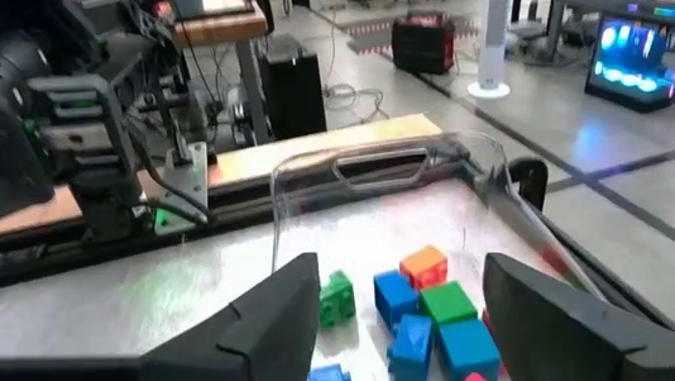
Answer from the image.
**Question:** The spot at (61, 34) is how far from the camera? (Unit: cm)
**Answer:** 31.7

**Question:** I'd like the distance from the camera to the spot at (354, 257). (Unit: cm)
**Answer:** 37.8

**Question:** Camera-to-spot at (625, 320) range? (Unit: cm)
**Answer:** 6.5

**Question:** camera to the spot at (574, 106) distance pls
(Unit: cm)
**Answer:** 258.4

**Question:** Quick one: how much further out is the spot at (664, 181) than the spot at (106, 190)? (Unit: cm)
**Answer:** 141.7

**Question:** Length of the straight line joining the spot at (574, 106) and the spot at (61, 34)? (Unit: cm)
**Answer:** 288.7

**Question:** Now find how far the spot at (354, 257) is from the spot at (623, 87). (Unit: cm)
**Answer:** 303.5

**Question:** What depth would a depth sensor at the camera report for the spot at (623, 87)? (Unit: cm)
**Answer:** 263.6

